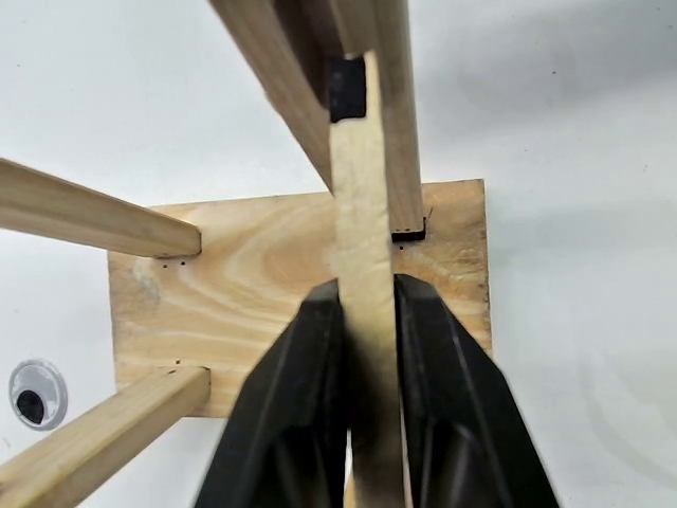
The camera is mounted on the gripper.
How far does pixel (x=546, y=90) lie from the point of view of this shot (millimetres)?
Its depth is about 198mm.
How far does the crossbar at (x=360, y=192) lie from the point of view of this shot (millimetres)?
Its depth is about 73mm.
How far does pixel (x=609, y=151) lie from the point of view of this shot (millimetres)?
Its depth is about 192mm.
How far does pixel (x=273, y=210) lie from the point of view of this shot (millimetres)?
Its depth is about 156mm.
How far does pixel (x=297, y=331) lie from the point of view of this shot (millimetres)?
Its depth is about 66mm.
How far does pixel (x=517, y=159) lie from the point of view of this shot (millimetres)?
Its depth is about 201mm.
